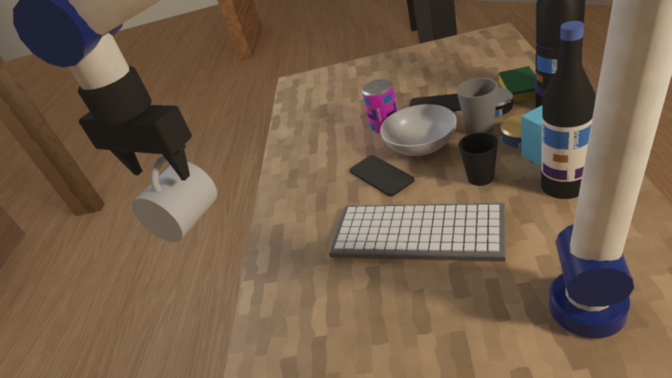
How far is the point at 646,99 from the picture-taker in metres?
0.441

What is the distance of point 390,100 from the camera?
1111 millimetres

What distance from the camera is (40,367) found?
175.8 cm

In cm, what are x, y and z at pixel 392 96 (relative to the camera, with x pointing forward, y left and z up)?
(111.4, -13.1, 21.4)

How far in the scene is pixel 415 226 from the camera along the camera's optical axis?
0.866 m

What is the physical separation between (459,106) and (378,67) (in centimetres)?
37.7

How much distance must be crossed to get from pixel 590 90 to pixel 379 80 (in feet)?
1.654

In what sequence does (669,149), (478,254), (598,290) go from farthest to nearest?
(669,149)
(478,254)
(598,290)

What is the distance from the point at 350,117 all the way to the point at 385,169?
27.9 centimetres

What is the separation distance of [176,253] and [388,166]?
4.433ft

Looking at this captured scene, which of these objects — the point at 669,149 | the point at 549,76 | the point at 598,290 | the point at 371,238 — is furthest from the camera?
the point at 669,149

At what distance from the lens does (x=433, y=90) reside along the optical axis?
4.144ft

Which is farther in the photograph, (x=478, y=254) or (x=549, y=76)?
(x=549, y=76)

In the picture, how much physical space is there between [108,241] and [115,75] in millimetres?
1954

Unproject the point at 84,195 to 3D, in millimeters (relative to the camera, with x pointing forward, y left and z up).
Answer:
(2432, 1269, -32)

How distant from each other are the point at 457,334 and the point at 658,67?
43.2 centimetres

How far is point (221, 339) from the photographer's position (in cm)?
165.3

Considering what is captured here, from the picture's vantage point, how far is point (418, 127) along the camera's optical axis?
112.2 centimetres

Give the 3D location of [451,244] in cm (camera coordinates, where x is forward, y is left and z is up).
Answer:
(80.9, -19.3, -9.4)

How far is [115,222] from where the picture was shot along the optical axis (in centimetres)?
238.4

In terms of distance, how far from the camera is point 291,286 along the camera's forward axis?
849 mm

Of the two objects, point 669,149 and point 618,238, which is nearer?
point 618,238

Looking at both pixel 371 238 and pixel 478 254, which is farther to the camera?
pixel 371 238
